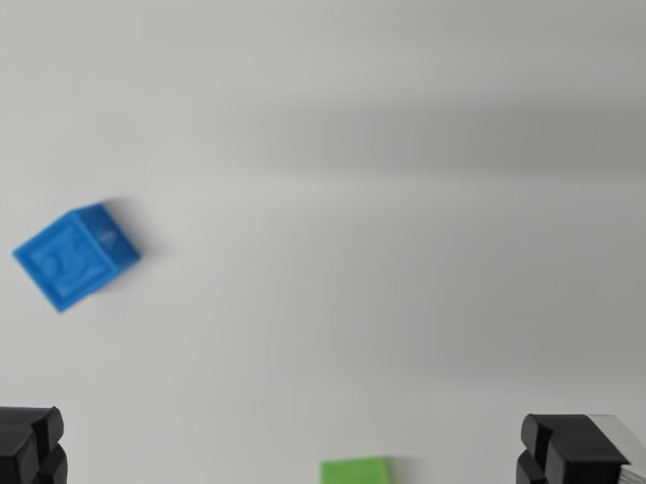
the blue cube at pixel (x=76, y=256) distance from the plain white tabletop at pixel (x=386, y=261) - 9.0 inches.
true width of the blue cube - 2.9 inches.
